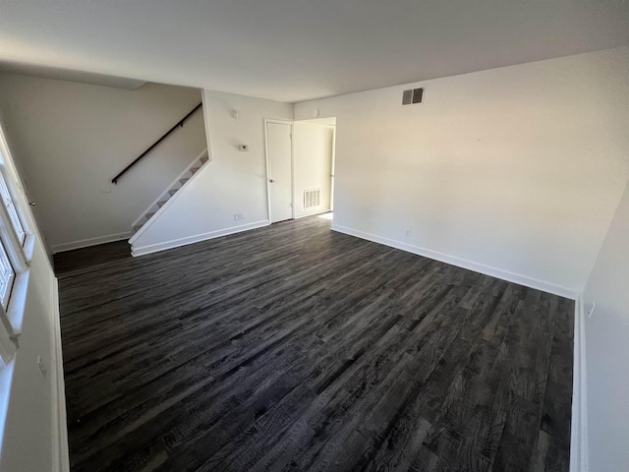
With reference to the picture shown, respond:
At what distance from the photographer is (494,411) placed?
1.65 m

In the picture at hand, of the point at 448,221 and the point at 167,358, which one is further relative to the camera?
the point at 448,221

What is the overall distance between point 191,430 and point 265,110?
501cm

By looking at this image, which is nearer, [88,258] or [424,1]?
[424,1]

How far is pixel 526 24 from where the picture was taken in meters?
1.89

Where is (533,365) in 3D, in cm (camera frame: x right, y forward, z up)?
(171, 201, -101)

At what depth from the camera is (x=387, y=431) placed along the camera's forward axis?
1532mm

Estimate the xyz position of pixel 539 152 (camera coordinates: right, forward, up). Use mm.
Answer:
(2492, 2852, 922)

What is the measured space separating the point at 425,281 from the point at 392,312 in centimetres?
89

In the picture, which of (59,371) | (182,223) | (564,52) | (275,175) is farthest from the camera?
(275,175)

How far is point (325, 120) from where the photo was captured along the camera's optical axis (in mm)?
5500

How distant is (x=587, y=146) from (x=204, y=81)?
182 inches

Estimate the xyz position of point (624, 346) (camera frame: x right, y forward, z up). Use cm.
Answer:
(168, 139, -60)

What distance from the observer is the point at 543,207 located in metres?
2.92

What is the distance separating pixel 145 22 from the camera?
1911 millimetres

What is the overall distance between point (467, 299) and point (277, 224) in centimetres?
392

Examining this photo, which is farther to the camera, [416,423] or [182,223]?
[182,223]

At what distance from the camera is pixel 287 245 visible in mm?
4516

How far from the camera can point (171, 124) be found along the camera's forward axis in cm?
495

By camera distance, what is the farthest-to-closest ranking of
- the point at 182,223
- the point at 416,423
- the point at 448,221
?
1. the point at 182,223
2. the point at 448,221
3. the point at 416,423

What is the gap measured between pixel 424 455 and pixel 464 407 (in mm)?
471

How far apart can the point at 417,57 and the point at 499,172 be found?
170 centimetres

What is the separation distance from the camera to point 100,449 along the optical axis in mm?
1418
